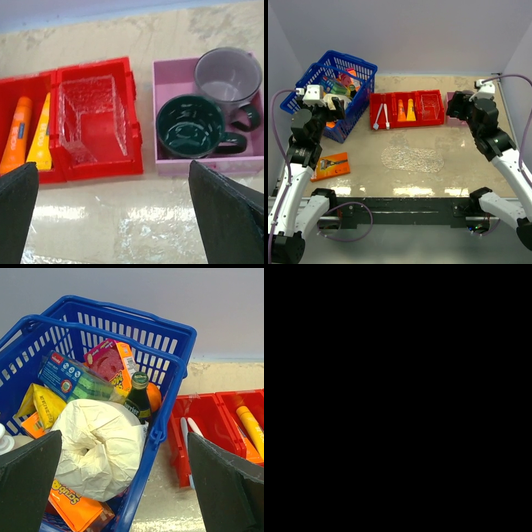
Q: Would the gripper have to move left or right to meet the pink box near (x=164, y=90)?
A: Right
Q: To center the gripper on the yellow tube near (x=42, y=141), go left or right?
A: Left
Q: What is the depth gap between the gripper fingertips and the orange tube near (x=16, y=137), along the approach direction only?
A: ~20 cm
